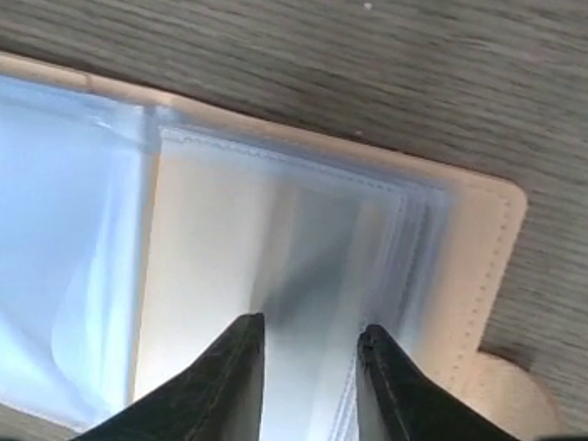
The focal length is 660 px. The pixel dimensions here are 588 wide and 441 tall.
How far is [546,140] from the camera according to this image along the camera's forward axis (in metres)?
0.133

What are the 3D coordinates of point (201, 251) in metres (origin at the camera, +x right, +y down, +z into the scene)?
(-0.022, 0.008, 0.157)

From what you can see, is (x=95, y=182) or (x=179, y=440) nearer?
(x=179, y=440)

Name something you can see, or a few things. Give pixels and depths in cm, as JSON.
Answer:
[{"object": "credit cards", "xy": [199, 244], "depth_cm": 15.7}]

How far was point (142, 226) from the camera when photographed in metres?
0.159

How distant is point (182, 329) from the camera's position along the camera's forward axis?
0.166 m

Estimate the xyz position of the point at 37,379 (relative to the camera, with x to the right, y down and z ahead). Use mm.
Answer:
(-72, 45, 186)

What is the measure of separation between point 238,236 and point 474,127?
0.058 metres

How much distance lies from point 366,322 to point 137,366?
0.064 metres

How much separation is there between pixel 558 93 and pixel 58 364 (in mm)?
144

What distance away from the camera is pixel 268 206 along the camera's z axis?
149 millimetres

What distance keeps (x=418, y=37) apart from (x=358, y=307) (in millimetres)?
60

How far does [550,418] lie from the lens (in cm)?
15.1

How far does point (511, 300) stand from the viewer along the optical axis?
14.5 cm

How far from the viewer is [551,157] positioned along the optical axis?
13.3cm

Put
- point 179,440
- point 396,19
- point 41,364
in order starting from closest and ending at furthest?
1. point 179,440
2. point 396,19
3. point 41,364

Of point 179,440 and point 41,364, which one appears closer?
point 179,440

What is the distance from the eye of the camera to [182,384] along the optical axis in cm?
10.3
